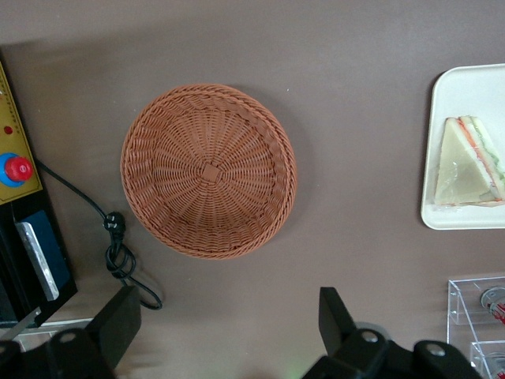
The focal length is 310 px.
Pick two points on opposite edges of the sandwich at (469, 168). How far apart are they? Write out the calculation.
Physical size: about 14.0 cm
Edge pixels: (469, 203), (471, 116)
Size in the image = sqrt((471 - 469)^2 + (203 - 116)^2) = 87 px
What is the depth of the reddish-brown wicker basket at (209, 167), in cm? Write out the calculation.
Physical size: about 28.8 cm
Edge pixels: (145, 107), (272, 234)
Size in the image = sqrt((272 - 145)^2 + (234 - 107)^2) = 180 px
Distance from the camera = focal length * physical size / size in the image = 310 * 28.8 / 180 = 49.6 cm
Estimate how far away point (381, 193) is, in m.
0.53
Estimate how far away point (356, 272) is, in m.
0.58
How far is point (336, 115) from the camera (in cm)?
50.3
